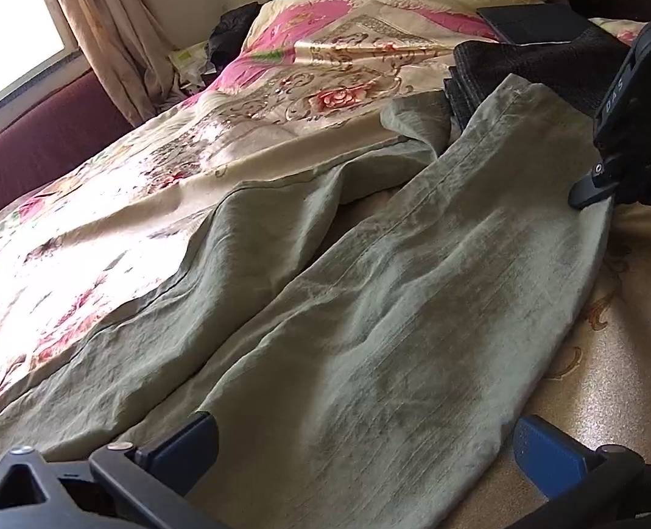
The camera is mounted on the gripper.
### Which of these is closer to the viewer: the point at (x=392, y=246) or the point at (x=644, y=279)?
The point at (x=644, y=279)

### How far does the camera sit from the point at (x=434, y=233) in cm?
25.7 centimeters

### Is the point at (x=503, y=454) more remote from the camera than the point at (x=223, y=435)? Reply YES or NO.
NO

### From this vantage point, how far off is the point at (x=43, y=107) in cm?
175.0 centimeters

